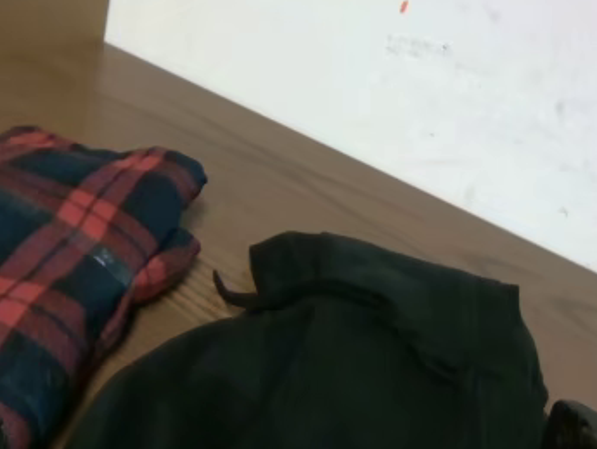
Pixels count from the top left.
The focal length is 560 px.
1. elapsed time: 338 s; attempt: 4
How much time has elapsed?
338 seconds
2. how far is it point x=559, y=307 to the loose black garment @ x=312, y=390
About 0.329 m
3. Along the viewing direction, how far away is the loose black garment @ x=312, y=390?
About 0.261 m
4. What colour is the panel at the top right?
The panel is white.
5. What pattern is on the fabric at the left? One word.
Plaid
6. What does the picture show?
A plaid cloth item and a dark piece of fabric lie on a brown wood-look surface beside a white panel.
